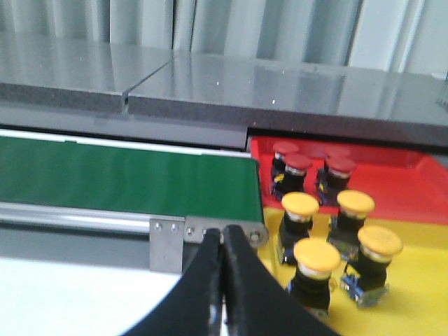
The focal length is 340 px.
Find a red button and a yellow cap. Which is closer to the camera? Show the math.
Red button: at (297, 161), depth ≈ 44.9 cm
Yellow cap: at (302, 204), depth ≈ 35.4 cm
Comparison: 35.4 < 44.9
Answer: yellow cap
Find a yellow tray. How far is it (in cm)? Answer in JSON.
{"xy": [414, 308], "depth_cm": 33.8}
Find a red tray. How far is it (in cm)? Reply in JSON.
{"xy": [407, 182], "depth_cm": 58.6}
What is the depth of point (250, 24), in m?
1.221
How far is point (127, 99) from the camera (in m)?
0.630
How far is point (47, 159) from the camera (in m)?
0.415
